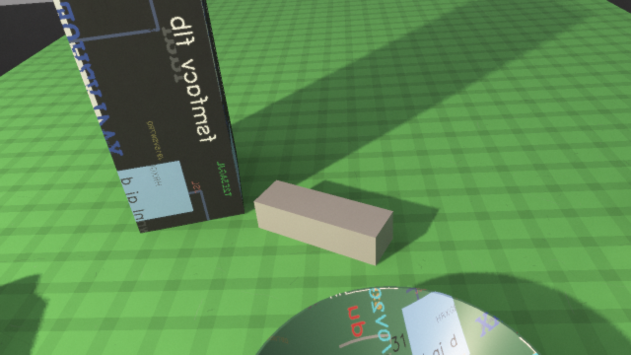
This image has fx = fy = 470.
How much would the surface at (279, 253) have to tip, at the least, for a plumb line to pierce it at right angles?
approximately 0 degrees
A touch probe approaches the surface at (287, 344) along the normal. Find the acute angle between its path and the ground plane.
approximately 44 degrees
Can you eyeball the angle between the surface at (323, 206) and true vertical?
approximately 90 degrees
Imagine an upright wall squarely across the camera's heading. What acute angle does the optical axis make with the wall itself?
approximately 56 degrees
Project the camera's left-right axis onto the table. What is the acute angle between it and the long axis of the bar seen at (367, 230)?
approximately 30 degrees
